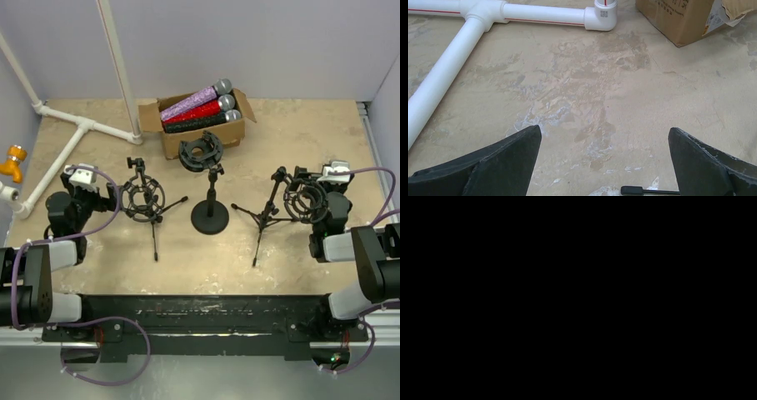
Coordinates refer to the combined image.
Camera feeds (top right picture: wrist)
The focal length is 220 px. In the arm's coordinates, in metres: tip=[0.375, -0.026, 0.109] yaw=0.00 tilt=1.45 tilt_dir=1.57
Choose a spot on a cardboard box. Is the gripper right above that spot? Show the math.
Cardboard box: pixel (680, 10)
Spot straight below the gripper: (607, 172)
Gap right in the picture ~ 0.095 m
Gap up in the picture ~ 0.195 m
Picture right, in the arm's axes = (cos(yaw), sin(yaw)) = (cos(0.00), sin(0.00)) = (1.000, 0.000)
Picture up, in the arm's axes = (-sin(yaw), cos(yaw)) = (0.000, 1.000)
Move = gap right * picture right + gap up * picture up = 0.095 * (1.000, 0.000) + 0.195 * (0.000, 1.000) = (0.095, 0.195) m
New position = tip + move = (0.375, -0.026) + (0.095, 0.195) = (0.470, 0.169) m
Length of the move = sqrt(0.095**2 + 0.195**2) = 0.217 m
Lined up (within 0.02 m)? 0.217 >= 0.02, so no
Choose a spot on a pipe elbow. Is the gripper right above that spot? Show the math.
Pipe elbow: pixel (601, 17)
Spot straight below the gripper: (607, 172)
Gap right in the picture ~ -0.012 m
Gap up in the picture ~ 0.211 m
Picture right, in the arm's axes = (cos(yaw), sin(yaw)) = (cos(0.00), sin(0.00)) = (1.000, 0.000)
Picture up, in the arm's axes = (-sin(yaw), cos(yaw)) = (0.000, 1.000)
Move = gap right * picture right + gap up * picture up = -0.012 * (1.000, 0.000) + 0.211 * (0.000, 1.000) = (-0.012, 0.211) m
New position = tip + move = (0.375, -0.026) + (-0.012, 0.211) = (0.363, 0.185) m
Length of the move = sqrt((-0.012)**2 + 0.211**2) = 0.211 m
Lined up (within 0.02 m)? 0.211 >= 0.02, so no
